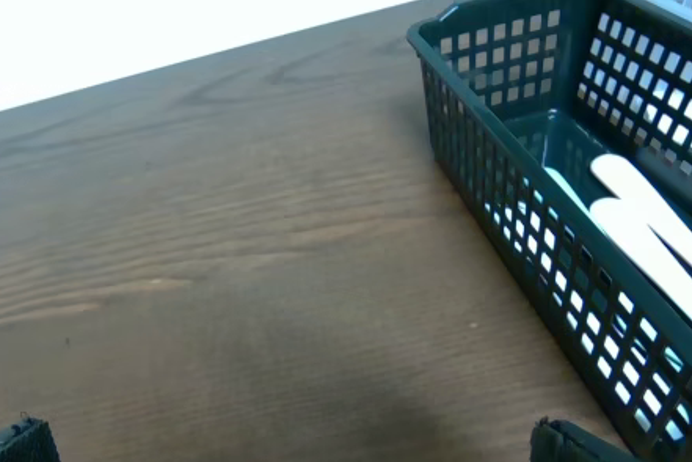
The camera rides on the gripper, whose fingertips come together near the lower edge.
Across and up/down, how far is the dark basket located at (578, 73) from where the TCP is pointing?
right 20 centimeters; up 4 centimeters
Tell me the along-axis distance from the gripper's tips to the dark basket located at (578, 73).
29 centimeters
